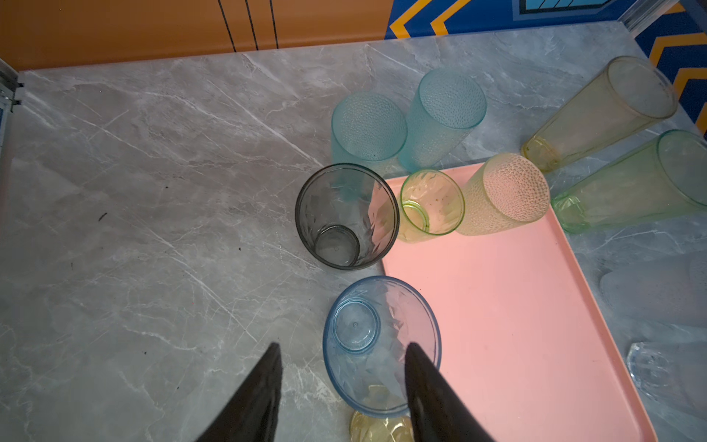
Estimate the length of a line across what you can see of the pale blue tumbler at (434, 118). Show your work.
Physical size ≈ 6.9 cm
Edge pixels: (414, 98), (458, 143)
Apparent size = √((458 − 414)² + (143 − 98)²) = 63 px
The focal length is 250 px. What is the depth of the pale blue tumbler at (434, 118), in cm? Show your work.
Depth = focal length × physical size ÷ apparent size = 250 × 6.9 ÷ 63 = 27.4 cm
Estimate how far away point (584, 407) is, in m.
0.30
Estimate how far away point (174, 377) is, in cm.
26.6
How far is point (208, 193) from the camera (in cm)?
33.0
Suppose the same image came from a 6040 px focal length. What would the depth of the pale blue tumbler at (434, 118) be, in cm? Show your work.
Depth = focal length × physical size ÷ apparent size = 6040 × 6.9 ÷ 63 = 661.5 cm
